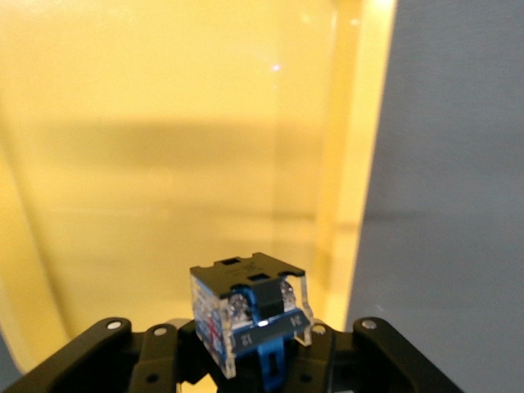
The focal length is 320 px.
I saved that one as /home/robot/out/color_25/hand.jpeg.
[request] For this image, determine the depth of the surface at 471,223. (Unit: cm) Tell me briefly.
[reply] The depth of the surface at 471,223 is 21.6 cm.
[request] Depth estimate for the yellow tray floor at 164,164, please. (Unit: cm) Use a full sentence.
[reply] The image puts the yellow tray floor at 164,164 at a depth of 21.0 cm.
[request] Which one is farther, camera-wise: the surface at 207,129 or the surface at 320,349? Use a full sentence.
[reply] Seen from the camera, of the surface at 207,129 and the surface at 320,349 the further one is the surface at 207,129.
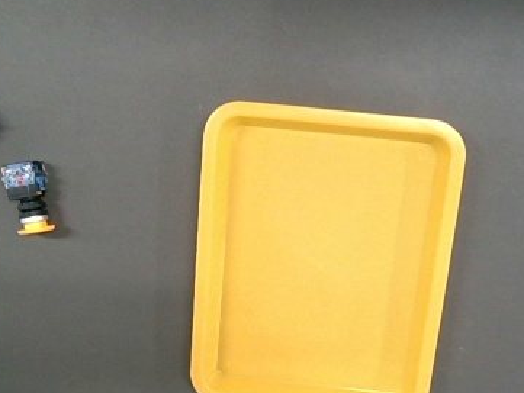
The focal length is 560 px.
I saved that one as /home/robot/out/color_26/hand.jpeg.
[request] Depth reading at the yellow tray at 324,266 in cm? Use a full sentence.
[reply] The camera depth at the yellow tray at 324,266 is 61.5 cm.
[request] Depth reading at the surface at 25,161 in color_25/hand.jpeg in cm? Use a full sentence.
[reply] Seen from the camera, the surface at 25,161 in color_25/hand.jpeg lies at a depth of 21.5 cm.
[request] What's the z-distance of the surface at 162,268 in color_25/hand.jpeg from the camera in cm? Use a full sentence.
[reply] The camera's distance to the surface at 162,268 in color_25/hand.jpeg comes out to 24.5 cm.
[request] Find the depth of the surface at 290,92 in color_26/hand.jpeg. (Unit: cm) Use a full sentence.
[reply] The camera is separated from the surface at 290,92 in color_26/hand.jpeg by 60.3 cm.
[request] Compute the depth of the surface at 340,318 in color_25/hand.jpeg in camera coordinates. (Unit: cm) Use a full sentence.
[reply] The camera's distance to the surface at 340,318 in color_25/hand.jpeg comes out to 23.5 cm.
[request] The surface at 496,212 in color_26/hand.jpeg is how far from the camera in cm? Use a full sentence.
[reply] Looking through the camera, the surface at 496,212 in color_26/hand.jpeg is about 59.1 cm away.
